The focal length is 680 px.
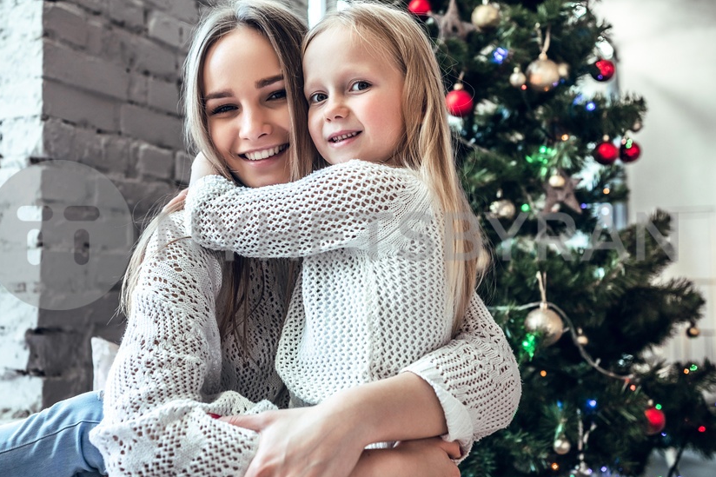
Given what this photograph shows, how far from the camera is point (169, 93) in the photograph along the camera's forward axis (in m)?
1.86

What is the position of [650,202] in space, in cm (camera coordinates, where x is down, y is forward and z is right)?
(-31, 588, 249)

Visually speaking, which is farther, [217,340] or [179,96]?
[179,96]

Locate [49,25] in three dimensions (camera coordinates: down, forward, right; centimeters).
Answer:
(-48, 150, -70)

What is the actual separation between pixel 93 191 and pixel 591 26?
1.32 m

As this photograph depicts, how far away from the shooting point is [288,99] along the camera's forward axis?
109 centimetres

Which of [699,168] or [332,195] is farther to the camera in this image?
[699,168]

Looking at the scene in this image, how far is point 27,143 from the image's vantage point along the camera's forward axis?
4.89 ft

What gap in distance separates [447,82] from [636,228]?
620 millimetres

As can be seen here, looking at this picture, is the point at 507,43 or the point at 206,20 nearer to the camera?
the point at 206,20

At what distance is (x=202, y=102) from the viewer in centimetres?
113

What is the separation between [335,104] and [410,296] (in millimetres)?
328

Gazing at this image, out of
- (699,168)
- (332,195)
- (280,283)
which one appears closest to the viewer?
(332,195)

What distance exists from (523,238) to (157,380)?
3.87ft

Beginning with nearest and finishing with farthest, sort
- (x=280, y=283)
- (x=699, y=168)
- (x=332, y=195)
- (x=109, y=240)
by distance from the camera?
(x=332, y=195), (x=280, y=283), (x=109, y=240), (x=699, y=168)

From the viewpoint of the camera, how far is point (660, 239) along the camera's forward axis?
1837mm

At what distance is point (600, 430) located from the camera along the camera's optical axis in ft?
5.59

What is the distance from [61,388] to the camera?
1.54 m

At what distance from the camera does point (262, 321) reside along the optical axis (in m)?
1.06

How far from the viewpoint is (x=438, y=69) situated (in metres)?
1.14

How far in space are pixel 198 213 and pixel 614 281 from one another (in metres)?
1.13

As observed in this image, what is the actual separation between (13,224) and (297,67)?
0.82m

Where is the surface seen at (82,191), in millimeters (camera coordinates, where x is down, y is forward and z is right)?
(-111, 1579, -652)
